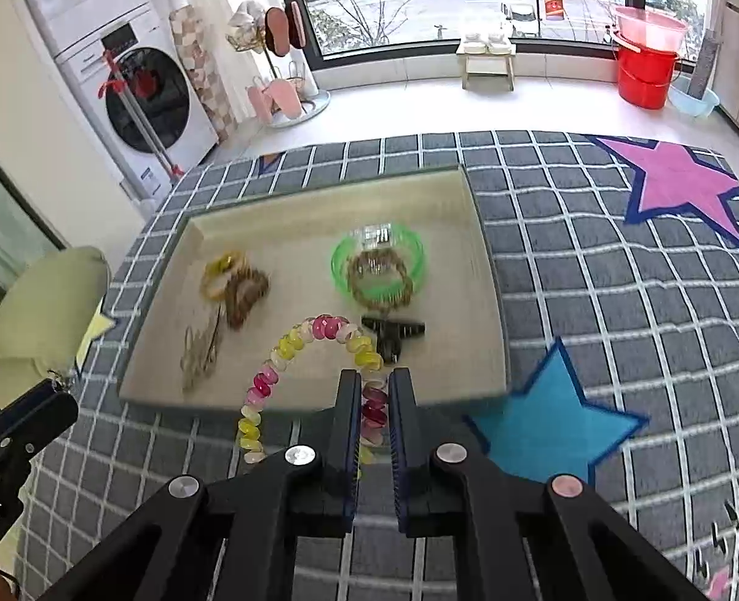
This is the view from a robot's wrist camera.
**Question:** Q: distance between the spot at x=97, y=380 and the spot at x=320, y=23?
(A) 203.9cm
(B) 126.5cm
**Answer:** A

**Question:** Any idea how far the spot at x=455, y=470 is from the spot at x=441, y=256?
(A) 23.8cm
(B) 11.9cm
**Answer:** A

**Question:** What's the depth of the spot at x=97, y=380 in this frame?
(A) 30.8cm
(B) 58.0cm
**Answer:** A

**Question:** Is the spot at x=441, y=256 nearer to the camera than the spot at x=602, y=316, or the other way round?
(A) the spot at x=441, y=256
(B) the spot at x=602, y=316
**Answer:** B

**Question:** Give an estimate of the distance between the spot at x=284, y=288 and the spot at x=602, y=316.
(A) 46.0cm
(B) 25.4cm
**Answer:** B

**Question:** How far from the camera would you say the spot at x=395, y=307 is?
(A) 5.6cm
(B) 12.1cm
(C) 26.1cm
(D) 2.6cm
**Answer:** C

